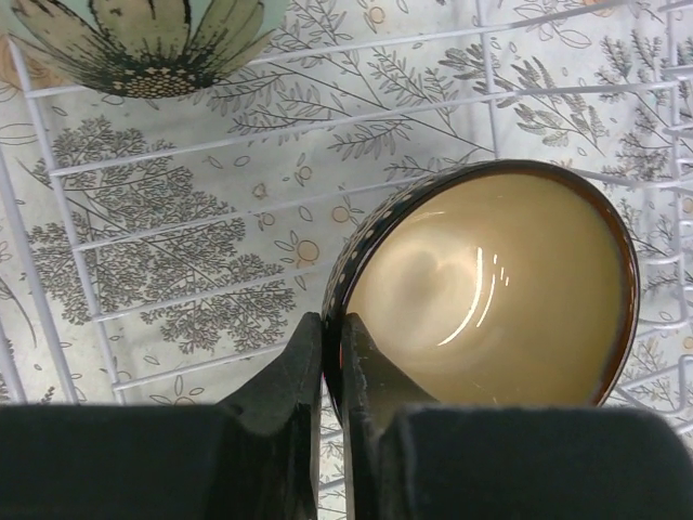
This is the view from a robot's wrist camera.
(1) Camera distance of the dark brown patterned bowl @ (488, 293)?
A) 18 cm
B) 10 cm
C) 5 cm
Solution: A)
(2) Camera distance of the spot at pixel (55, 359)?
A) 31 cm
B) 20 cm
Solution: B)
(3) Camera distance of the spot at pixel (336, 204)?
A) 44 cm
B) 23 cm
Solution: B)
